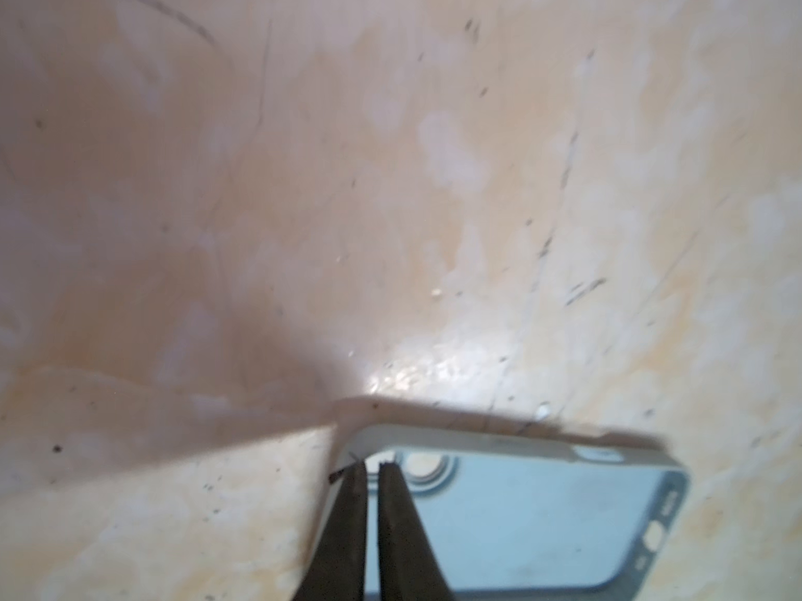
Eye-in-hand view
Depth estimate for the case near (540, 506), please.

14 cm.

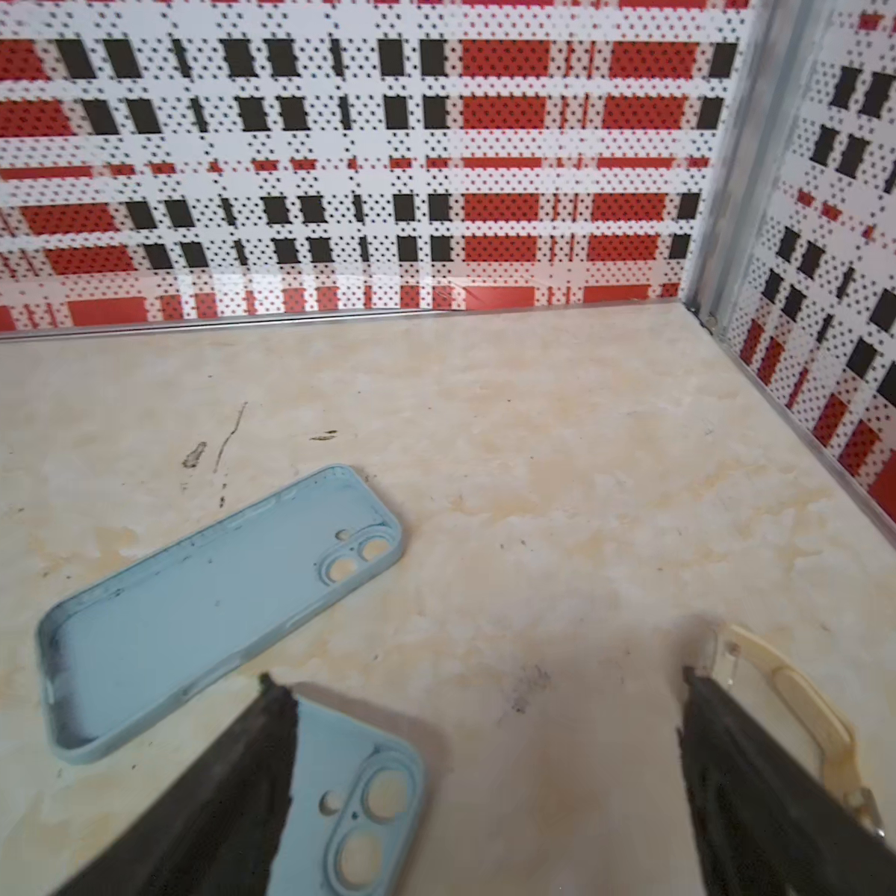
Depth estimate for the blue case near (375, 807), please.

18 cm.

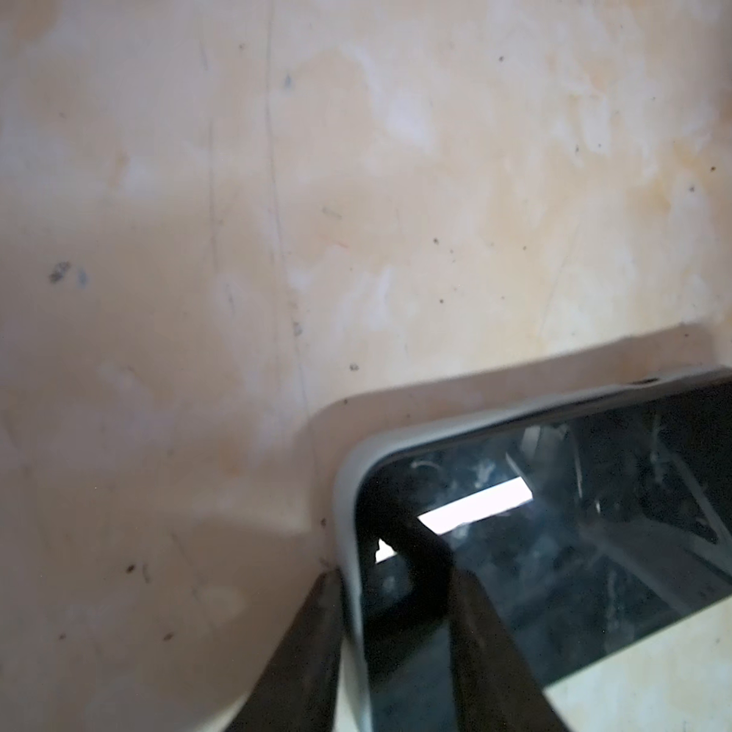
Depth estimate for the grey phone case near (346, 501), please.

9 cm.

